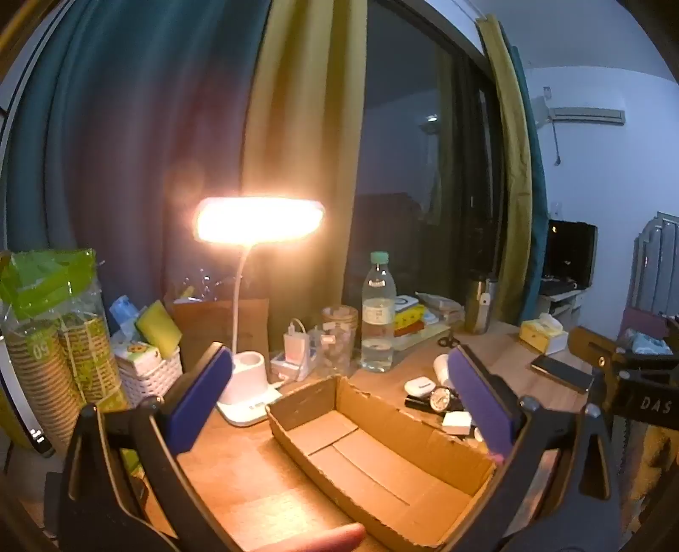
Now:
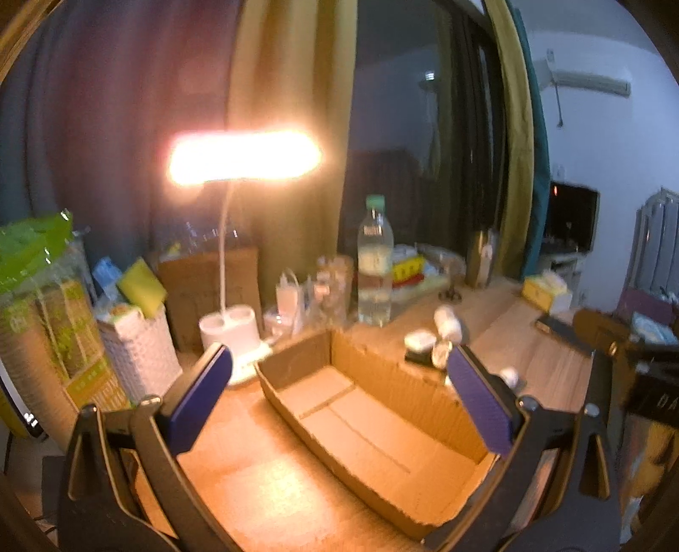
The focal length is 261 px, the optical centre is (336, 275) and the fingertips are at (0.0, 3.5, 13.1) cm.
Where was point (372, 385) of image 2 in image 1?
[374, 428]
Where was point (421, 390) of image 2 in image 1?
[420, 432]
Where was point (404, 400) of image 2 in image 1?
[404, 441]
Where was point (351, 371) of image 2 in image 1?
[354, 415]
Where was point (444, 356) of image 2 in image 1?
[442, 400]
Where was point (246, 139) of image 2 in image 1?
[259, 202]
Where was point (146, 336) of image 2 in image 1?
[161, 374]
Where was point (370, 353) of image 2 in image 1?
[372, 397]
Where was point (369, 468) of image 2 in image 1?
[371, 500]
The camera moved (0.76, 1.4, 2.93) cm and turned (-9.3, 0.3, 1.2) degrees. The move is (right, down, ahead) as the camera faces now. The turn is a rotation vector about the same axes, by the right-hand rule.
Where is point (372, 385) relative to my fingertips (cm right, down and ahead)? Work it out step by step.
Same point in image 1: (374, 428)
Lens distortion: too large to triangulate
Depth by eye ~ 30.7 cm
Right of the camera ~ 4.6 cm
Down from the camera ~ 14.0 cm
Offset = (right, down, depth) - fingertips = (4.6, 14.0, 30.7) - (0.0, 3.5, 13.1) = (4.6, 10.5, 17.6) cm
Is that point where the fingertips would close? no
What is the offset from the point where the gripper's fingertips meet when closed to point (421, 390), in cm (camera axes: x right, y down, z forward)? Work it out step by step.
Same point in image 1: (420, 432)
Lens distortion: too large to triangulate
Depth by eye ~ 25.0 cm
Right of the camera ~ 9.1 cm
Down from the camera ~ 12.4 cm
Offset = (right, down, depth) - fingertips = (9.1, 12.4, 25.0) - (0.0, 3.5, 13.1) = (9.1, 8.9, 11.9) cm
Is that point where the fingertips would close? no
